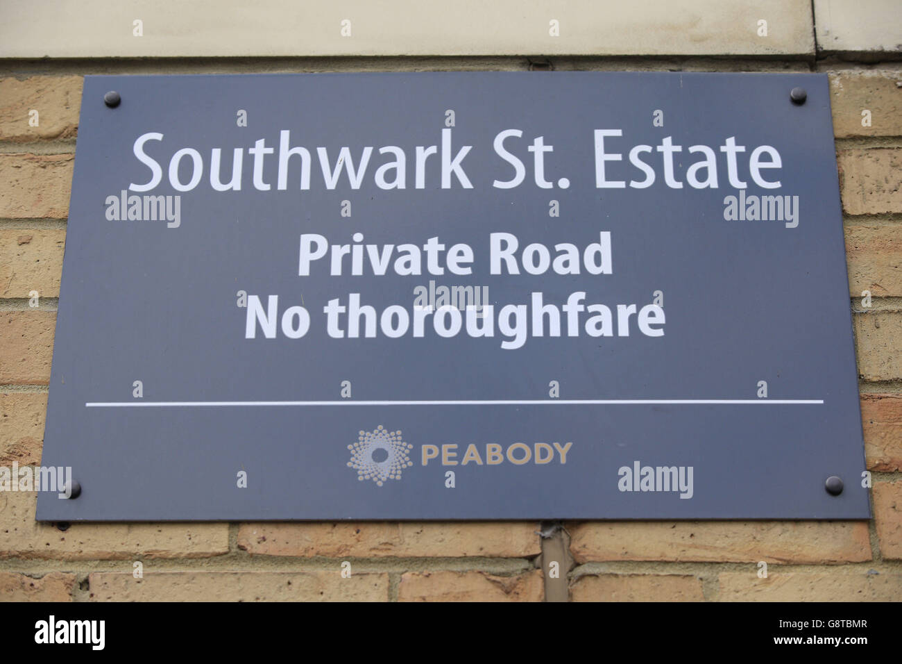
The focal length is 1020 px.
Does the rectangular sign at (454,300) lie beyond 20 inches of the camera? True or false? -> true
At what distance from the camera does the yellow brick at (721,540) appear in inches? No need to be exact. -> 29
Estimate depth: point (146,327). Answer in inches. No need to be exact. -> 30
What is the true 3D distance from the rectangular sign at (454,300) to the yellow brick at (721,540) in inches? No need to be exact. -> 10
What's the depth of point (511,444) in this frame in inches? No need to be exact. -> 29
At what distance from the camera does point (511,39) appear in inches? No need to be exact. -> 33
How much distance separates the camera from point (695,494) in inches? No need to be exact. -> 29
